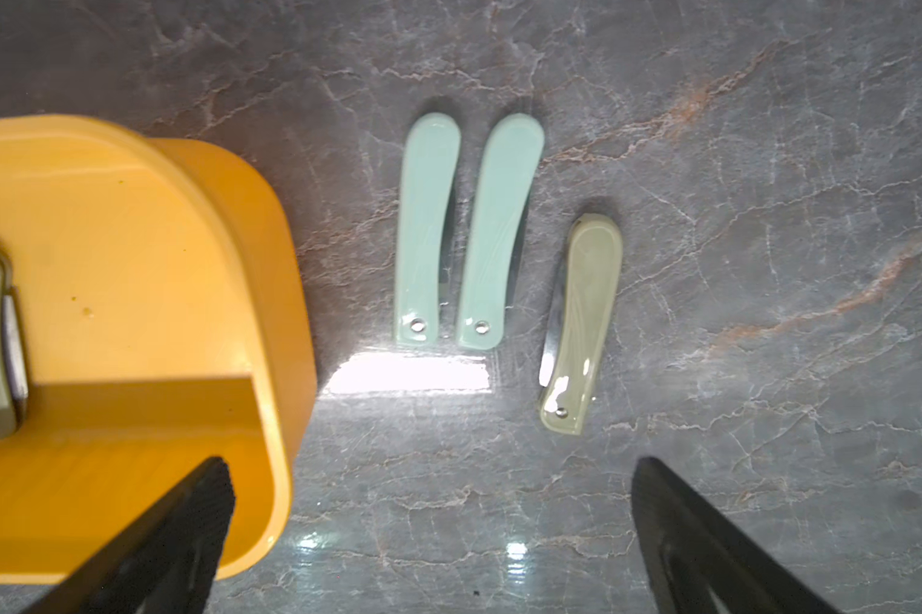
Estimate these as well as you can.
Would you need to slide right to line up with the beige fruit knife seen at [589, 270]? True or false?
True.
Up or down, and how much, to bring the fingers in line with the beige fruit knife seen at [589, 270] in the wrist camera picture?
0.3 centimeters up.
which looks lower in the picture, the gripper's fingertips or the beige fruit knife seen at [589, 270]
The gripper's fingertips.
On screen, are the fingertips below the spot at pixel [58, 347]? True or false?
True.
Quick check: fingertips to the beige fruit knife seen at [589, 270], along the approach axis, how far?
8.9 centimeters.
